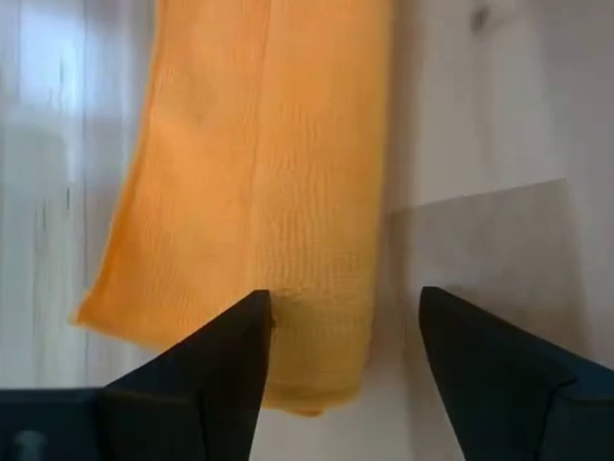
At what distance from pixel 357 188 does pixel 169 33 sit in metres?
0.12

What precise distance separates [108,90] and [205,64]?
83 millimetres

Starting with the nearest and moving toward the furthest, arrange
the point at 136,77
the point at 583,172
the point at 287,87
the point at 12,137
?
the point at 583,172 → the point at 287,87 → the point at 136,77 → the point at 12,137

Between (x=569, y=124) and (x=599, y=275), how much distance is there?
3.8cm

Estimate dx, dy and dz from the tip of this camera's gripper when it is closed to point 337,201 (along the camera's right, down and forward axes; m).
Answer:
(-0.001, -0.028, 0.009)

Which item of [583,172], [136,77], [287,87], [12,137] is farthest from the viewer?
[12,137]

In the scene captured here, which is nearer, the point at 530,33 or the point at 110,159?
the point at 530,33

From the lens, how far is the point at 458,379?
84mm

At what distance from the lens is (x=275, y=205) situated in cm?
12.3

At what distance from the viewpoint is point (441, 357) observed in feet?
0.30

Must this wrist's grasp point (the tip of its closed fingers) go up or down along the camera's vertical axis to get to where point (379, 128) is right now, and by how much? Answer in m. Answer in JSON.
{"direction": "up", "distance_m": 0.050}

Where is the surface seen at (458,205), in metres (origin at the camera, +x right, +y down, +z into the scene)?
(0.042, -0.007, 0.116)

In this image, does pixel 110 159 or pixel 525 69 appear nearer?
pixel 525 69

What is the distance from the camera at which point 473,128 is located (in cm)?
11.6

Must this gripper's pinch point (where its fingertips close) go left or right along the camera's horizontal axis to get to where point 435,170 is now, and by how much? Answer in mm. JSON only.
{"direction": "right", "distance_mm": 28}

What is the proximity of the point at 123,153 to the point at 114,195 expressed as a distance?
2.1 centimetres

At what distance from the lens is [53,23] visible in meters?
0.26

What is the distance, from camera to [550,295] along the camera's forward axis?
102 millimetres

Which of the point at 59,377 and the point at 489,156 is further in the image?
the point at 59,377

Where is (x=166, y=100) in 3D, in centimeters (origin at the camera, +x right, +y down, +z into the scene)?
(-5.8, -5.4, 17.2)

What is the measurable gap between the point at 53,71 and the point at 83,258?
0.412ft

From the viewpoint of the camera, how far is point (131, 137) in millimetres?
202

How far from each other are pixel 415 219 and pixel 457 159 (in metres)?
0.02

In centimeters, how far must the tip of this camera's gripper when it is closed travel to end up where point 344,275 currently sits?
1.0

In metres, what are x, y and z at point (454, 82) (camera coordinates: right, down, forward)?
(0.043, -0.043, 0.121)

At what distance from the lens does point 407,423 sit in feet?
0.39

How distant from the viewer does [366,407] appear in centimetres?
12.4
